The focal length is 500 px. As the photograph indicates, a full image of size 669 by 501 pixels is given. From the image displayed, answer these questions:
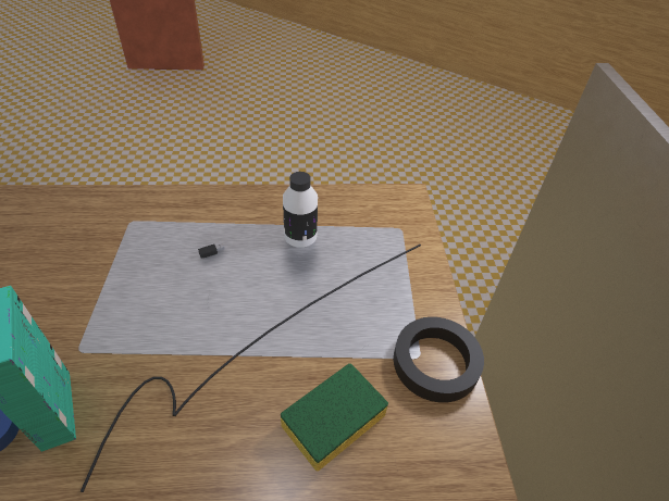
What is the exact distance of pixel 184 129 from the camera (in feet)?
7.752

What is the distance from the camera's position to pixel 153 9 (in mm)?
2523

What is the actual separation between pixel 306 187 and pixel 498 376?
71.7cm

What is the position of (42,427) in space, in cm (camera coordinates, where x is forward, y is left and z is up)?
(51.5, 30.2, -18.4)

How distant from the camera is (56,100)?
2.491 m

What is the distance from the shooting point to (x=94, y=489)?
519 millimetres

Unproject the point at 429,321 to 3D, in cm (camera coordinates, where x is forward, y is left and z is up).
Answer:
(65.7, -12.5, -9.3)

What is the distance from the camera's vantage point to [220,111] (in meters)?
2.488

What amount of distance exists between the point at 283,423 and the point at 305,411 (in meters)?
0.028

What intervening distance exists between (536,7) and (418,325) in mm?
2384

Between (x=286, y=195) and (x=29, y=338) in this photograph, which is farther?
(x=286, y=195)

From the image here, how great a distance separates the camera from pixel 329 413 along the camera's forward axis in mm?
555

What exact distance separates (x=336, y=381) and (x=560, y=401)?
0.504m

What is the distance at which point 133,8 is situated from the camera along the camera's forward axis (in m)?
2.514

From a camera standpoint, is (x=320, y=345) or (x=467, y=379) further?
(x=320, y=345)

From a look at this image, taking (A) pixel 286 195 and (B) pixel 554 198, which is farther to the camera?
(B) pixel 554 198

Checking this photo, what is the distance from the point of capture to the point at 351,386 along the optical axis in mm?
580
